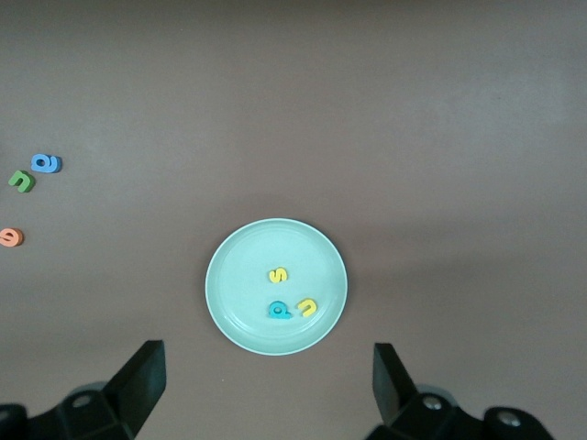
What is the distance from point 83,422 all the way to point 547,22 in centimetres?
66.5

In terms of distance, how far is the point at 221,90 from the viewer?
48.3cm

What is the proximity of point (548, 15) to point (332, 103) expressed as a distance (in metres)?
0.328

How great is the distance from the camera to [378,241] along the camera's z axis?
52.1cm

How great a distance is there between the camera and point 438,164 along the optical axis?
0.512 meters

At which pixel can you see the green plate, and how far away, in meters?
(243, 293), 0.516 meters

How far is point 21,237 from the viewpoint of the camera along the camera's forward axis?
49.1cm

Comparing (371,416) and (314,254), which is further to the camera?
(371,416)

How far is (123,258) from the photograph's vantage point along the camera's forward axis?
0.505m

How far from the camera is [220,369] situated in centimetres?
53.4

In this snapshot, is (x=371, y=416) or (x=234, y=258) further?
(x=371, y=416)

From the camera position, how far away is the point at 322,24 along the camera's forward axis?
48.0 centimetres

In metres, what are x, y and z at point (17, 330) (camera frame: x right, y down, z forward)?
(-0.403, 0.158, 0.510)

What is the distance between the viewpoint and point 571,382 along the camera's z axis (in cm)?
56.5

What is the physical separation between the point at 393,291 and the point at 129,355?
1.324 feet

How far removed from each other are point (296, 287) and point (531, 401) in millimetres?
427

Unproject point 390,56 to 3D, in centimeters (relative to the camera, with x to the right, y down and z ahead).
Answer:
(13.1, -22.9, 49.0)

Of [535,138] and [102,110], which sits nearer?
[102,110]
